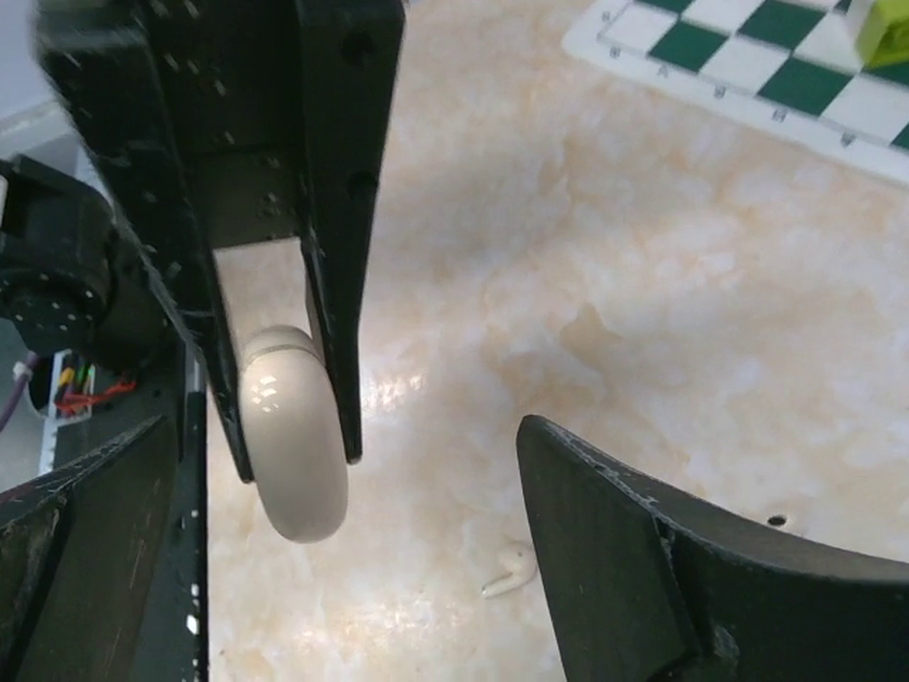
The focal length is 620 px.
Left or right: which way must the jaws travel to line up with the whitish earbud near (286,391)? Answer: Left.
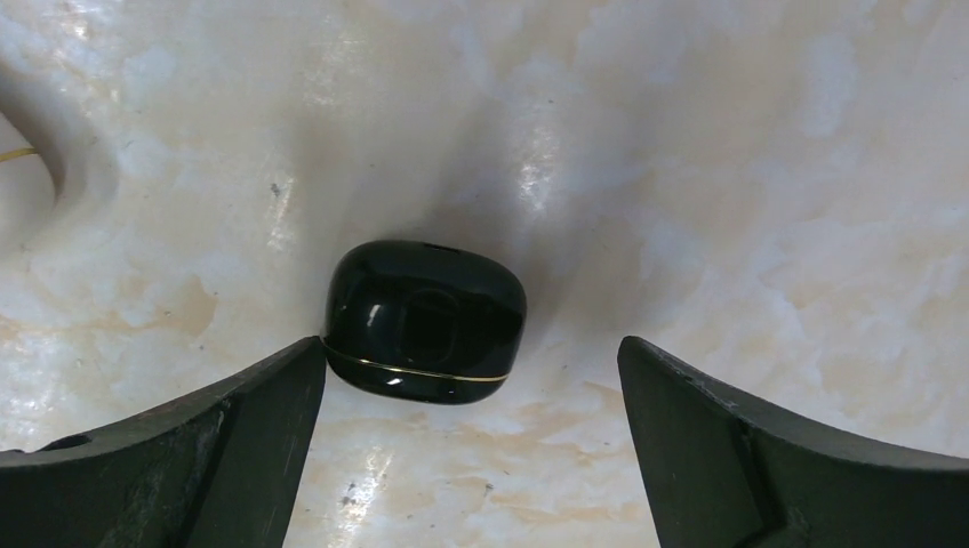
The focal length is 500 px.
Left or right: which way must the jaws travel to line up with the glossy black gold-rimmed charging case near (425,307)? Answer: Left.
